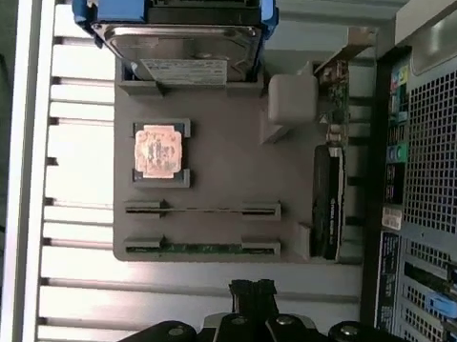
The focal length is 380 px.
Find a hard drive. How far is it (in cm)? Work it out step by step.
Location: (172, 38)
Edge pixels: (88, 32), (266, 40)
Size in pixels = sqrt((266 - 88)^2 + (40 - 32)^2) = 178 px
Actual size ≈ 10.9 cm
Depth = focal length * actual size / size in pixels = 380 * 10.9 / 178 = 23.3 cm
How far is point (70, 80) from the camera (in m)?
0.368
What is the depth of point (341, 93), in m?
0.296
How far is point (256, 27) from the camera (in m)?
0.215
